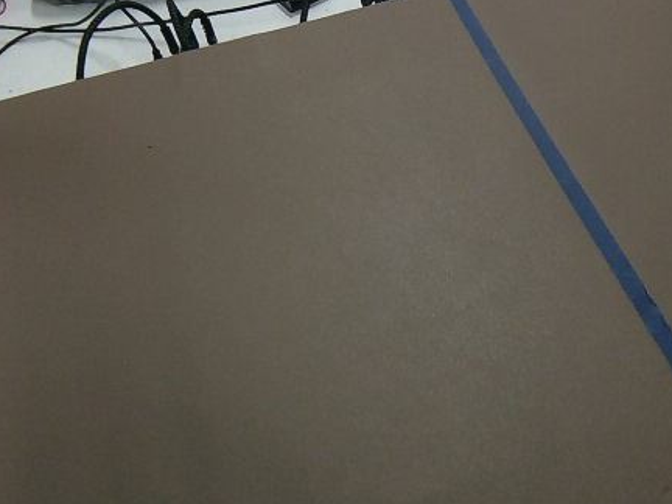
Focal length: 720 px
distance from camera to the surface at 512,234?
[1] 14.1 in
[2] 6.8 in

[1] 14.1 in

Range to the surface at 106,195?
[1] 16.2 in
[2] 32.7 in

[1] 16.2 in

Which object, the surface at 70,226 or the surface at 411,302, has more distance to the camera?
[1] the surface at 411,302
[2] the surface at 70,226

[2] the surface at 70,226

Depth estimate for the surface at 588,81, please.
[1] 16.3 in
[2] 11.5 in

[1] 16.3 in

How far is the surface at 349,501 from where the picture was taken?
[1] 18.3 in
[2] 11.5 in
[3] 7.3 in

[2] 11.5 in

